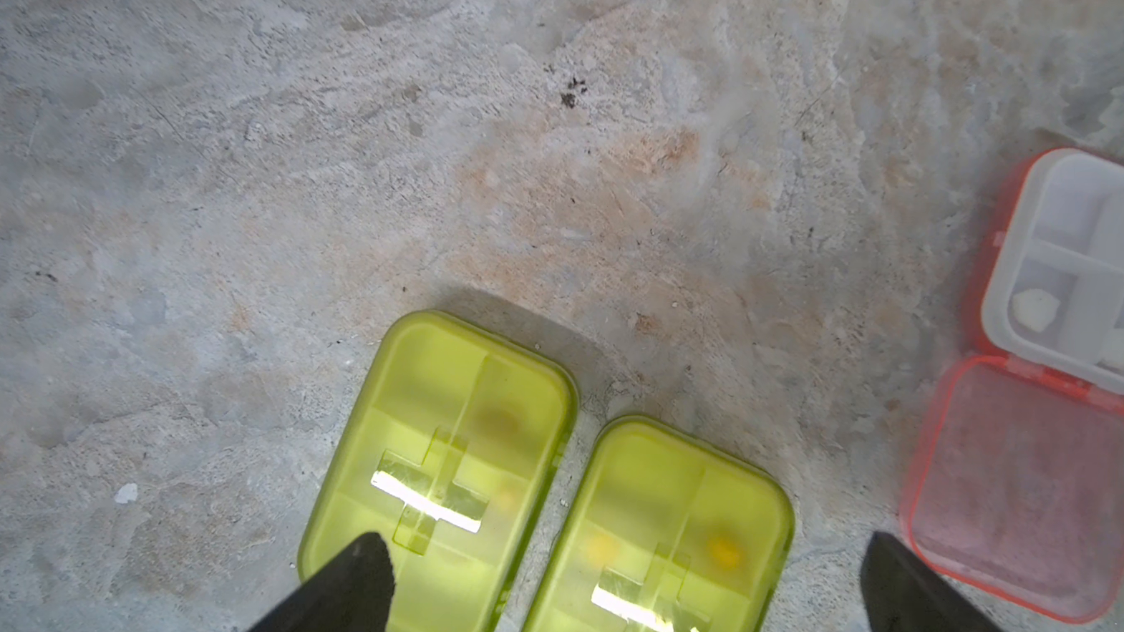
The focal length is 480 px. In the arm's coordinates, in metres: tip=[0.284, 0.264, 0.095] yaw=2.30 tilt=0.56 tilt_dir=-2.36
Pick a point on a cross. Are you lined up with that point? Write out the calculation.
Cross: at (435, 499)
Going straight down, the gripper lands at: (626, 461)
Offset right in the picture ≈ -0.063 m
Offset up in the picture ≈ -0.011 m
Picture right, in the arm's axes = (cos(yaw), sin(yaw)) = (cos(2.30), sin(2.30)) = (-0.666, 0.746)
Picture up, in the arm's axes = (-sin(yaw), cos(yaw)) = (-0.746, -0.666)
Move = offset right * picture right + offset up * picture up = -0.063 * (-0.666, 0.746) + (-0.011) * (-0.746, -0.666) = (0.050, -0.040) m
New position = tip + move = (0.284, 0.264) + (0.050, -0.040) = (0.334, 0.224) m
Distance to move = sqrt(0.050^2 + (-0.040)^2) = 0.064 m
Lined up (within 0.02 m)? 0.064 >= 0.02, so no
